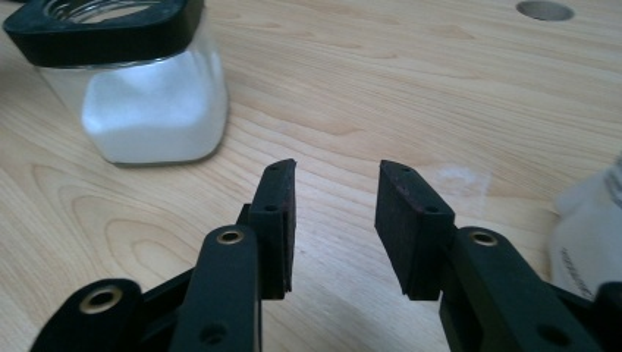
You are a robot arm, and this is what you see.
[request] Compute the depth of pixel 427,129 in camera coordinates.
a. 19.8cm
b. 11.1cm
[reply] a
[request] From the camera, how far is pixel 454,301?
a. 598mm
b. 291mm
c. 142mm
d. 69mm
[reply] d
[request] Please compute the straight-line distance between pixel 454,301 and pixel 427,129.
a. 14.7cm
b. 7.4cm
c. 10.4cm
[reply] a
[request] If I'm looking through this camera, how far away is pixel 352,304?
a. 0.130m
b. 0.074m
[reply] a
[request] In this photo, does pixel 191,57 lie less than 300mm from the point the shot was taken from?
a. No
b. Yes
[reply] b
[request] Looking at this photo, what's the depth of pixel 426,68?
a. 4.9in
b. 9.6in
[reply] b
